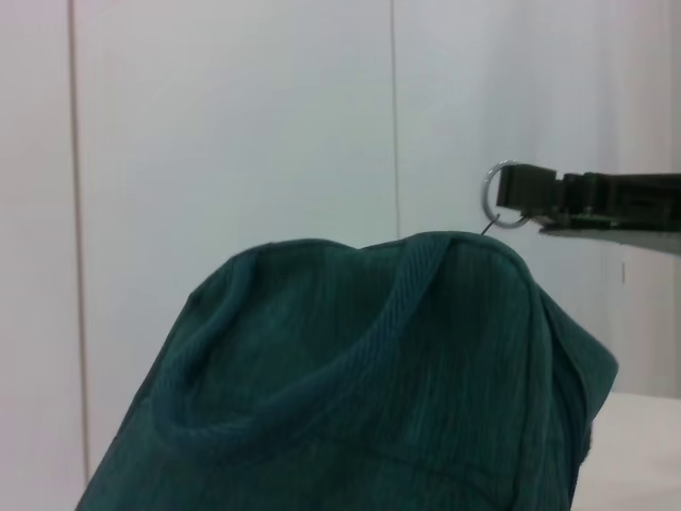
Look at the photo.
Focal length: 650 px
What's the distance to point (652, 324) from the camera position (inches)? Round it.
56 inches

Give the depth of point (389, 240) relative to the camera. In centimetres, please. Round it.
73 centimetres

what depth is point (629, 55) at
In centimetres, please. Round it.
132 centimetres

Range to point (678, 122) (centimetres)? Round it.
157 centimetres

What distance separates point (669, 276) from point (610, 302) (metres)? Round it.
0.40 metres

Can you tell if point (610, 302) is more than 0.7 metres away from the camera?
yep

